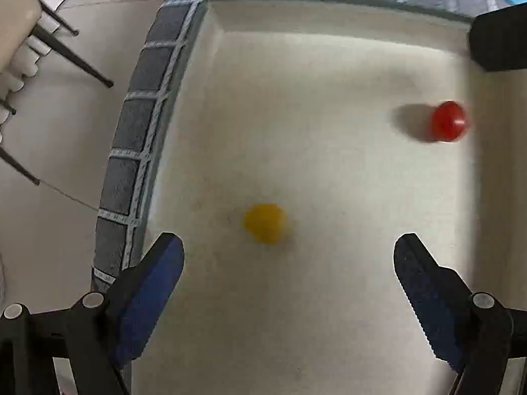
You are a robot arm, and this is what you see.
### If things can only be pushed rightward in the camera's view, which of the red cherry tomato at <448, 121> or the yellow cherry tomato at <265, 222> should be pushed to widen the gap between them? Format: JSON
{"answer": "the red cherry tomato"}

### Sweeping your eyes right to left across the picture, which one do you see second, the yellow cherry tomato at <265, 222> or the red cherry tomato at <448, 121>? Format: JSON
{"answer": "the yellow cherry tomato"}

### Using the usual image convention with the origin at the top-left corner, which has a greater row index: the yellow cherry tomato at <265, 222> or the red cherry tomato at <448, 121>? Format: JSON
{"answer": "the yellow cherry tomato"}

